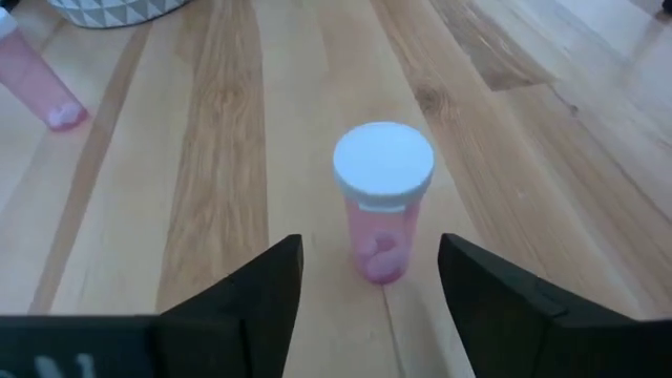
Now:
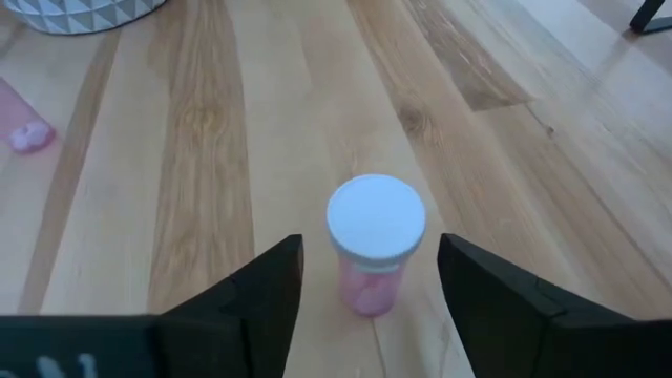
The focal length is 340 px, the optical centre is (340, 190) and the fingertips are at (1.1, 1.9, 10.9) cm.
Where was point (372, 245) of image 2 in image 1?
[379, 185]
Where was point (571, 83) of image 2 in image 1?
[599, 64]
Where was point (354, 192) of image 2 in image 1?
[363, 139]
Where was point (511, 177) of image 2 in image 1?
[531, 153]
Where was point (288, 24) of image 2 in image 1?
[309, 13]
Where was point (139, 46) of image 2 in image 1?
[167, 36]
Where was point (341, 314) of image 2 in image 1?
[351, 280]
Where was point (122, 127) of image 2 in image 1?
[148, 107]
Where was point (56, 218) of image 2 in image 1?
[82, 188]
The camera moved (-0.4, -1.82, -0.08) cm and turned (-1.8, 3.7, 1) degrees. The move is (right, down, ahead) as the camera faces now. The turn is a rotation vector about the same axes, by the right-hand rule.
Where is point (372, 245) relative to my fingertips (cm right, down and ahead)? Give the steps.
Same point in image 1: (379, 185)
Lens distortion: small
Without the rotation = (379, 185) rotated by (1.8, -3.7, -1) degrees = (357, 174)
Disparity in y = 174 - 245 = -71 px
Pixels from centre = 174 - 190 = -16 px
Depth = (focal length × move down - pixels from centre × move ahead) / disparity = (340 × (-1.82) - (-16) × (-0.08)) / (-71) = (-618.8 - 1.28) / (-71) = -620.08 / (-71) = 8.7 cm
Right of the camera = (x - centre x) × depth / focal length = (372 - 340) × 8.7 / 340 = 0.8 cm
Down from the camera = (y - centre y) × depth / focal length = (245 - 190) × 8.7 / 340 = 1.4 cm
From the fingertips = (right, down, depth) - fingertips = (0.8, 1.4, 8.7) - (1.1, 1.9, 10.9) = (-0.3, -0.5, -2.2) cm
Would the fingertips close on that exact spot? maybe
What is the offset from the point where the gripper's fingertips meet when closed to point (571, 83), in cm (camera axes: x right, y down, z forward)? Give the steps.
Same point in image 1: (599, 64)
Lens distortion: small
Without the rotation = (599, 64) rotated by (1.8, -3.7, -1) degrees = (567, 54)
Disparity in y = 54 - 83 = -29 px
Pixels from centre = 54 - 190 = -136 px
Depth = (focal length × move down - pixels from centre × move ahead) / disparity = (340 × (-1.82) - (-136) × (-0.08)) / (-29) = (-618.8 - 10.88) / (-29) = -629.68 / (-29) = 21.7 cm
Right of the camera ≈ 15.0 cm
Down from the camera ≈ -6.9 cm
From the fingertips = (right, down, depth) - fingertips = (15.0, -6.9, 21.7) - (1.1, 1.9, 10.9) = (13.9, -8.8, 10.8) cm
Would the fingertips close on that exact spot? no
